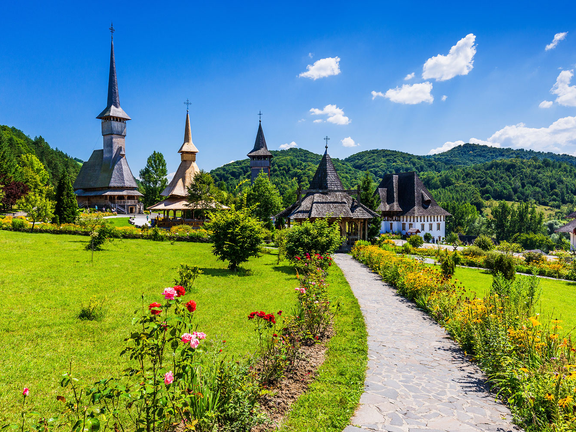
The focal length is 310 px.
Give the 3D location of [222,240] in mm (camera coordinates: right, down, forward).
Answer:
(-2609, 987, 12175)

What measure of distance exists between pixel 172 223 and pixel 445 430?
25.4 m

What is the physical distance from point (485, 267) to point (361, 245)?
774 centimetres

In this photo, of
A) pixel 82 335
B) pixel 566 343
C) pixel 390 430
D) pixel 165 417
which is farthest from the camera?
pixel 82 335

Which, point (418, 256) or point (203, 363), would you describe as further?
point (418, 256)

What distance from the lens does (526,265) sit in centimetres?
1955

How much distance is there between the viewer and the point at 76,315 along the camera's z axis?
6414mm

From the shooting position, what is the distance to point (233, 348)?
534 centimetres

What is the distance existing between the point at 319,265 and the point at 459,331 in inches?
222

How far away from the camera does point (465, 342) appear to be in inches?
239

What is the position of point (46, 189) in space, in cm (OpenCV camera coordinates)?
(-2731, -304, 3429)

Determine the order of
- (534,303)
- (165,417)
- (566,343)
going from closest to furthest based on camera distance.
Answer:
(165,417)
(566,343)
(534,303)

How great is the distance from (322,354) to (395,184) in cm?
4356

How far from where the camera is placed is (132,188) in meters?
45.4

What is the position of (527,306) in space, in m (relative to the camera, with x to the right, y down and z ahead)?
(4.84, 1.83, 6.38)

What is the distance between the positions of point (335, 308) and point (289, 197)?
55.2 metres

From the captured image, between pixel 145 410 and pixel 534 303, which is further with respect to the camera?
pixel 534 303

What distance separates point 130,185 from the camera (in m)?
45.0

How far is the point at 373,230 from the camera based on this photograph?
27.7 m

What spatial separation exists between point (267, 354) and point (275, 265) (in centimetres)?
1023

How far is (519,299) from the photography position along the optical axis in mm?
6367

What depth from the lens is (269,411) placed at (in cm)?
383

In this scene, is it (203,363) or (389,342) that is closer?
(203,363)
